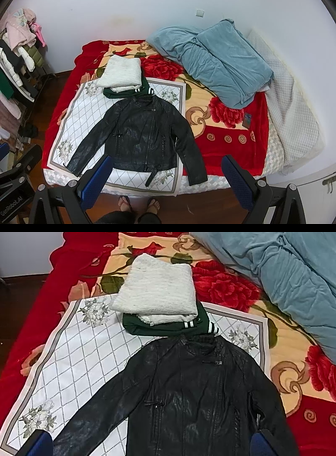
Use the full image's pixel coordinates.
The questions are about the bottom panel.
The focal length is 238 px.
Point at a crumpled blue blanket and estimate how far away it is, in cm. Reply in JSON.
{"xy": [316, 283], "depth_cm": 100.5}
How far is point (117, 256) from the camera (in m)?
1.47
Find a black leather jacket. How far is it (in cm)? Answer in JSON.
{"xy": [187, 404], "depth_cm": 90.8}
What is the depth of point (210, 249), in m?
1.39
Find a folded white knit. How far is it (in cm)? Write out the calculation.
Pixel: (156, 288)
Edge pixels: (123, 283), (196, 301)
Apparent span = √((196 − 123)² + (301 − 283)²) = 75 px
Physical span ≈ 33.8 cm
Depth = focal length × physical span / apparent span = 238 × 33.8 / 75 = 107.3 cm
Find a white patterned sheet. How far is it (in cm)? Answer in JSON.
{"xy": [85, 361], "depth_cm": 103.0}
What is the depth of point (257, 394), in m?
0.89
